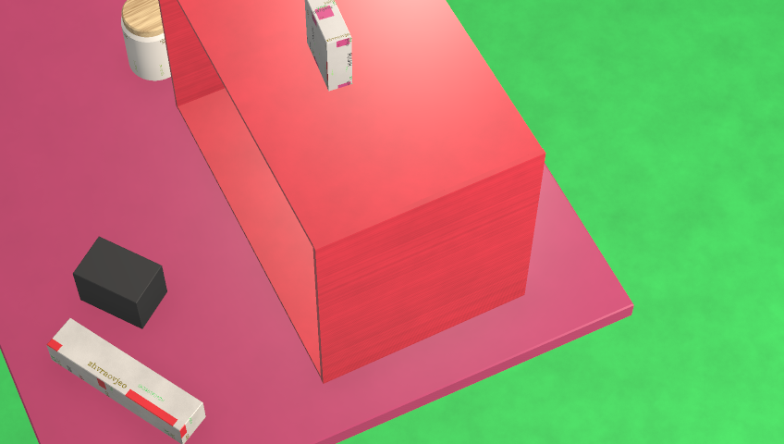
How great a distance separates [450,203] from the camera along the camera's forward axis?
1909 mm

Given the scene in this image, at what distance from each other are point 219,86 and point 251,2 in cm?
33.0

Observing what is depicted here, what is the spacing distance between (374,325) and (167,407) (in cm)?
26.4

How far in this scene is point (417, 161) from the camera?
1.911 meters

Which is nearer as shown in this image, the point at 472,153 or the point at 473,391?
the point at 472,153

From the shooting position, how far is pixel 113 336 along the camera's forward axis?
2157 mm

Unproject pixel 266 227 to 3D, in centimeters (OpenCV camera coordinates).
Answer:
(-16.1, 0.7, 223.4)

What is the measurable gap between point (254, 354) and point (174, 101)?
1.318 feet

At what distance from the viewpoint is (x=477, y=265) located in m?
2.061

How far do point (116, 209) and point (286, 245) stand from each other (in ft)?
0.754

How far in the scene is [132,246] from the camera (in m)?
2.224

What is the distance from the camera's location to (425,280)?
203.0 centimetres

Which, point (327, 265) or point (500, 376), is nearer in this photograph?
point (327, 265)

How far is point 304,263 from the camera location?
86.85 inches

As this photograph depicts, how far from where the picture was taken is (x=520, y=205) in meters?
1.991

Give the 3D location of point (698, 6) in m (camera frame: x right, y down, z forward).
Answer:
(0.569, -0.399, 3.226)

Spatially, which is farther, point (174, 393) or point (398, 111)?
point (174, 393)

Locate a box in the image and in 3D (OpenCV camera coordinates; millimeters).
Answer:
(120, 282), at (-331, 74, 2119)
